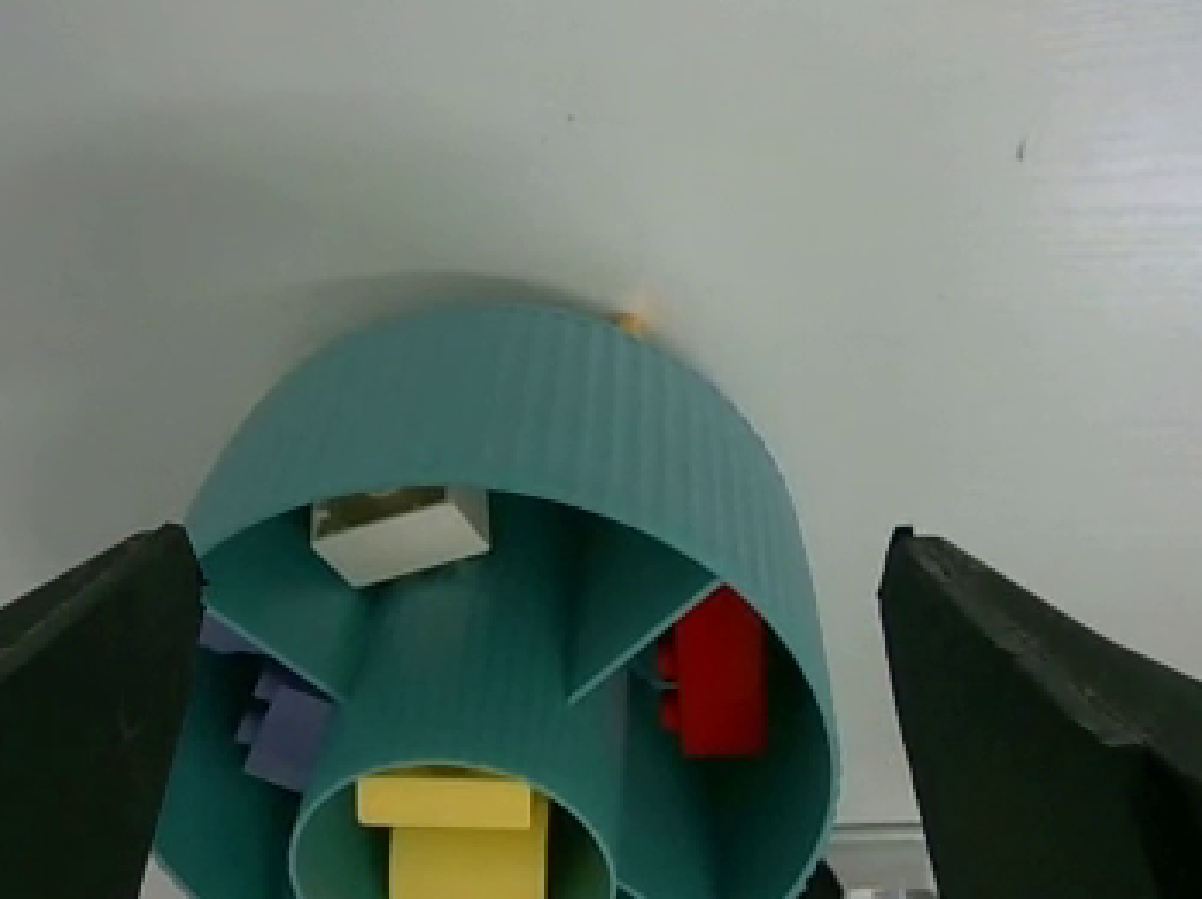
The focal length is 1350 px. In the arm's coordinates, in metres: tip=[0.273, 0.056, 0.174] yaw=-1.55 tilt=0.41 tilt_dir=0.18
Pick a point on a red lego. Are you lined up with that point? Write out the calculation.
Red lego: pixel (714, 645)
Spot straight below the gripper: (614, 135)
Error right in the image ≈ 0.025 m
Error up in the image ≈ -0.099 m
Image right, in the arm's axes = (cos(yaw), sin(yaw)) = (cos(-1.55), sin(-1.55)) = (0.021, -1.000)
Image up, in the arm's axes = (-sin(yaw), cos(yaw)) = (1.000, 0.021)
Move = error right * image right + error up * image up = 0.025 * (0.021, -1.000) + (-0.099) * (1.000, 0.021) = (-0.098, -0.027) m
New position = tip + move = (0.273, 0.056) + (-0.098, -0.027) = (0.175, 0.029) m
Length of the move = sqrt((-0.098)^2 + (-0.027)^2) = 0.102 m
Lined up (within 0.02 m)? 0.102 >= 0.02, so no
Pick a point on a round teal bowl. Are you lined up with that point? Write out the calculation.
Round teal bowl: pixel (638, 501)
Spot straight below the gripper: (614, 135)
Error right in the image ≈ 0.009 m
Error up in the image ≈ -0.042 m
Image right, in the arm's axes = (cos(yaw), sin(yaw)) = (cos(-1.55), sin(-1.55)) = (0.021, -1.000)
Image up, in the arm's axes = (-sin(yaw), cos(yaw)) = (1.000, 0.021)
Move = error right * image right + error up * image up = 0.009 * (0.021, -1.000) + (-0.042) * (1.000, 0.021) = (-0.042, -0.010) m
New position = tip + move = (0.273, 0.056) + (-0.042, -0.010) = (0.231, 0.046) m
Length of the move = sqrt((-0.042)^2 + (-0.010)^2) = 0.043 m
Lined up (within 0.02 m)? 0.043 >= 0.02, so no
